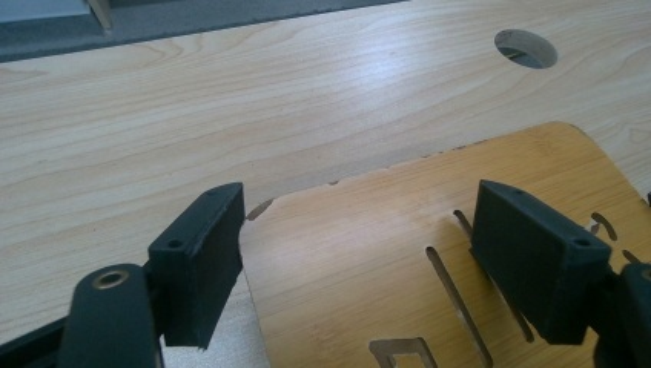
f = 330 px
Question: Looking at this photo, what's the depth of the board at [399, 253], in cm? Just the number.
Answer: 9.2

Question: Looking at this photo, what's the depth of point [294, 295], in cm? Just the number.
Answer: 8.4

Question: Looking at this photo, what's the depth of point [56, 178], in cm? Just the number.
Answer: 16.9

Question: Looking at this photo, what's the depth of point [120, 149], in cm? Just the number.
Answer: 18.1

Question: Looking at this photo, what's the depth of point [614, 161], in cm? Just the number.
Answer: 20.2

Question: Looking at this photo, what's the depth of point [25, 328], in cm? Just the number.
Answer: 13.2

